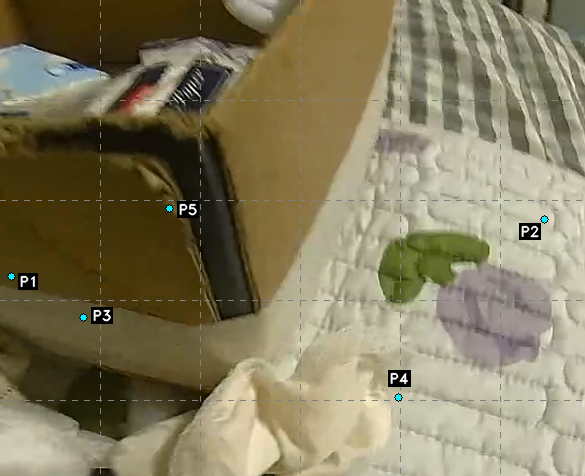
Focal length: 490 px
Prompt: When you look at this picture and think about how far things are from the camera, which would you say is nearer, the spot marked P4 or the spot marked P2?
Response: The spot marked P4.

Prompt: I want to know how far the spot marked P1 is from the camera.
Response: 9.9 cm.

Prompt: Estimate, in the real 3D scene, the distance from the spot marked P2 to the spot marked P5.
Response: 18.3 cm.

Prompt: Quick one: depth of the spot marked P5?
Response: 7.0 cm.

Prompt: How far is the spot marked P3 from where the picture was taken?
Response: 10.8 cm.

